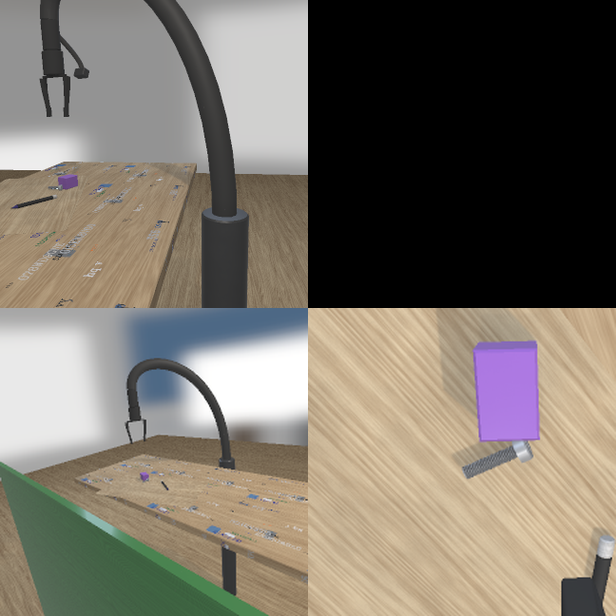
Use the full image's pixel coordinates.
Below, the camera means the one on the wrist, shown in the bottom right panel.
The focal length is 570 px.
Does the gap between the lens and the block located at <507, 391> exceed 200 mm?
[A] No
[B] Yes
B
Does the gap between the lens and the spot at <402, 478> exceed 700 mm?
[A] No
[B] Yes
A
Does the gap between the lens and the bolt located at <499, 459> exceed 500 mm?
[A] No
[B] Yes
A
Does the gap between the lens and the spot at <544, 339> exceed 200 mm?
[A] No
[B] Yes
B
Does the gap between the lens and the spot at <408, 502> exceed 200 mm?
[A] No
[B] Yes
B
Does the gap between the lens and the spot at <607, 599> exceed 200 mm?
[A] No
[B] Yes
B
